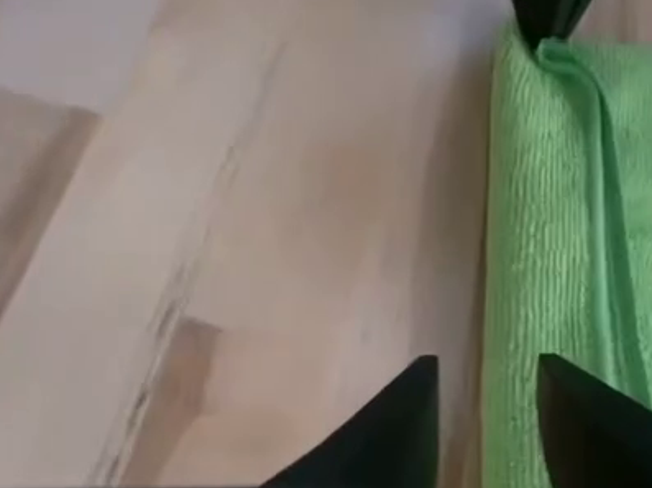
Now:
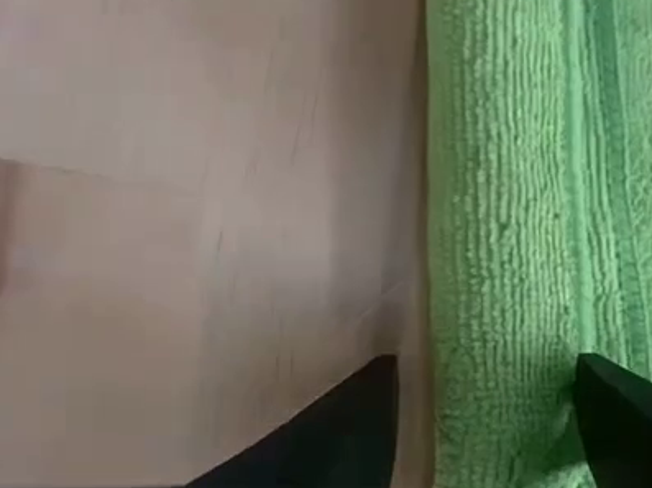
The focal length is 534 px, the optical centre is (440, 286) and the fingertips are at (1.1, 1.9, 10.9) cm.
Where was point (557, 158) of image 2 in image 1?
[577, 327]
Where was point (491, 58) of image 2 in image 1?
[524, 259]
